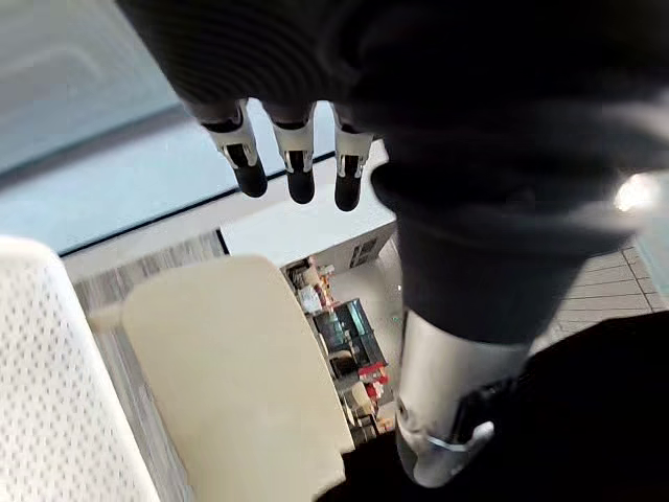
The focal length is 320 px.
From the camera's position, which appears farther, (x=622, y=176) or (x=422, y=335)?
(x=422, y=335)

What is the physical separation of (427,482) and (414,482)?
0.01 m

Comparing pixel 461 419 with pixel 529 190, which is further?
pixel 461 419

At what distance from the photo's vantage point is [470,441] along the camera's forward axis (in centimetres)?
9.0

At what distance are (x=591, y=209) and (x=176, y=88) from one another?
0.09 m

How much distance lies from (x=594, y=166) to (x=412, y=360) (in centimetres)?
5.5

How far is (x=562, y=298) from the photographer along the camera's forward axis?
0.07 meters

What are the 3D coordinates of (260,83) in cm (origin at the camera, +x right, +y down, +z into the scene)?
(-1.7, -3.7, 6.6)

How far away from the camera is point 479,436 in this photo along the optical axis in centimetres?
8.9

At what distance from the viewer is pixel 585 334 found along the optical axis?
0.420ft

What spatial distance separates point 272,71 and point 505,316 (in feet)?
0.22

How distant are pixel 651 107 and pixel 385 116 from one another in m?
0.04

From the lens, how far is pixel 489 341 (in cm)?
6.9

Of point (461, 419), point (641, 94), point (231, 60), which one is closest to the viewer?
point (641, 94)

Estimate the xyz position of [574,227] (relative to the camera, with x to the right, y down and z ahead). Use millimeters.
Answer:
(38, -5, 52)

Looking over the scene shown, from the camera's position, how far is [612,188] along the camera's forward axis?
0.05 m

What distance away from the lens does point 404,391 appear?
0.09 meters

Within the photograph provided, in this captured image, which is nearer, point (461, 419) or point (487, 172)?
point (487, 172)

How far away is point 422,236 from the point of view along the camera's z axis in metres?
0.06

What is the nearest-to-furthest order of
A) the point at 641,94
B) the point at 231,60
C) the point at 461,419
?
the point at 641,94
the point at 231,60
the point at 461,419

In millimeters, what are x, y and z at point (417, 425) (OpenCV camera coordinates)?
(21, 46, 90)

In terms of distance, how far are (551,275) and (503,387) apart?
0.03 metres

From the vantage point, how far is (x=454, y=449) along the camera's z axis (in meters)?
0.09
